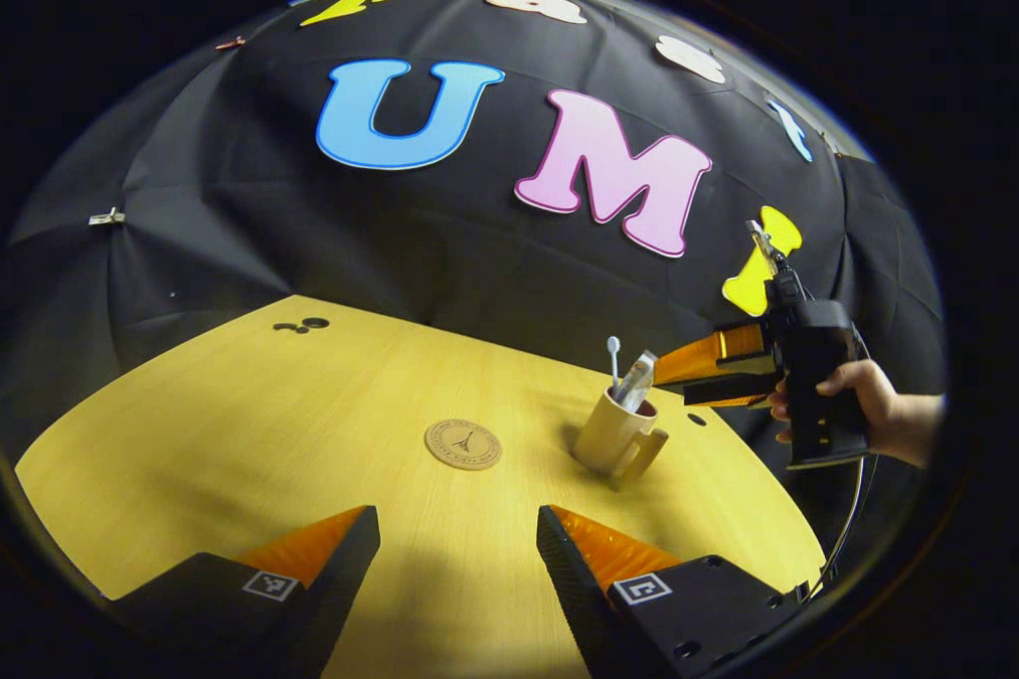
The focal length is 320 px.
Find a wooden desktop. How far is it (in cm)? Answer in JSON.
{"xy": [222, 443], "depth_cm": 23.9}
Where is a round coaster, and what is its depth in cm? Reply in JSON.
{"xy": [464, 444], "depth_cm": 34.7}
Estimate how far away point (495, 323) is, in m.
0.647
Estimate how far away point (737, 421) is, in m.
0.665
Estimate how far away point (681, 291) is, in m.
0.536
